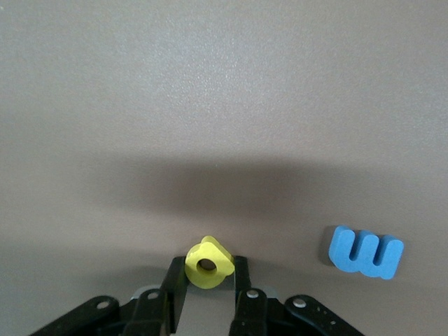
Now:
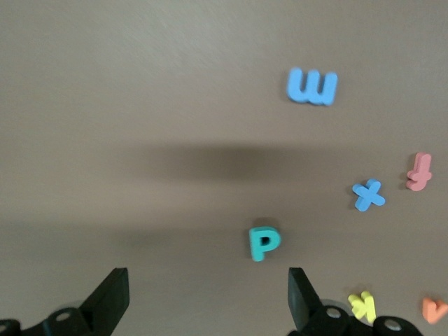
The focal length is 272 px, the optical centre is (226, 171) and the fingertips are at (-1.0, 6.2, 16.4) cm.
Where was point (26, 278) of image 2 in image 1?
out of view
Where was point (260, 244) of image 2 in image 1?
out of view
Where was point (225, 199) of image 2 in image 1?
out of view
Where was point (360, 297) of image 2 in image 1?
out of view
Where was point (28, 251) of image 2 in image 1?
out of view
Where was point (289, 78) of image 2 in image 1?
[334, 240]
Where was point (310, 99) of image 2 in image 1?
[362, 270]
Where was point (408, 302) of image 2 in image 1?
out of view
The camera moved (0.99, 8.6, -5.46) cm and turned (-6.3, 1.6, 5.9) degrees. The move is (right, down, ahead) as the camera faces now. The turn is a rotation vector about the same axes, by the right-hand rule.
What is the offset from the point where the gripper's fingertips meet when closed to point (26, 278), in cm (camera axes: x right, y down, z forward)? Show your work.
In image 1: out of view, so can't triangulate
Depth: about 24.9 cm
Right of the camera: about -18.5 cm
Down from the camera: about 10.0 cm
From the fingertips = (right, down, depth) - fingertips = (-18.5, 10.0, 24.9) - (-1.0, 6.2, 16.4) = (-17.5, 3.8, 8.5) cm
Between the fingers? no
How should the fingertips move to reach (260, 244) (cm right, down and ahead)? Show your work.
In image 1: out of view, so can't triangulate
Depth: about 24.5 cm
Right of the camera = (x - centre x) * depth / focal length = (260 - 226) * 24.5 / 272 = 3.1 cm
Down from the camera = (y - centre y) * depth / focal length = (244 - 171) * 24.5 / 272 = 6.6 cm
From the fingertips = (right, down, depth) - fingertips = (3.1, 6.6, 24.5) - (-1.0, 6.2, 16.4) = (4.1, 0.4, 8.1) cm
Between the fingers? no
